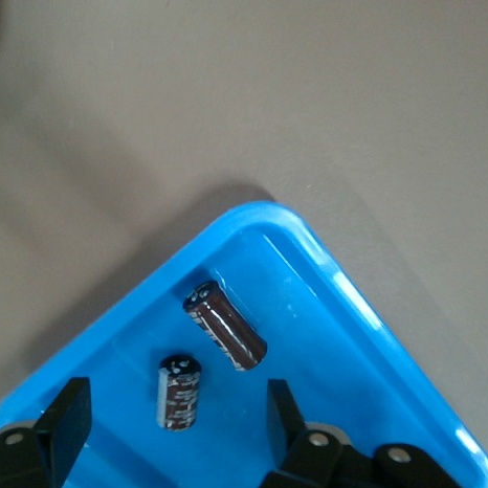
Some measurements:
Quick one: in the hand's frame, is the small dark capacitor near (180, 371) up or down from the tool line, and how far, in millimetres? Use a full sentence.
For the arm to point straight at the small dark capacitor near (180, 371), its up/down shift in gripper coordinates is 29 millimeters down.
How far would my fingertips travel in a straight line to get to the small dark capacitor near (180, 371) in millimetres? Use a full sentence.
The small dark capacitor near (180, 371) lies roughly 121 millimeters from the fingertips.
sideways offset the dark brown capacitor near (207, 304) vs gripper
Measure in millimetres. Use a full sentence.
Relative to the jaws, the side-to-side position of the dark brown capacitor near (207, 304) is 13 millimeters to the right.
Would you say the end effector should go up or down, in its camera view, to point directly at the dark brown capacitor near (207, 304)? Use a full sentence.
In the wrist camera image, pointing straight at the dark brown capacitor near (207, 304) requires the gripper to move up.
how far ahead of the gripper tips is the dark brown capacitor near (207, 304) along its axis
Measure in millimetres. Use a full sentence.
In the gripper's forward direction, the gap from the tips to the dark brown capacitor near (207, 304) measures 99 millimeters.
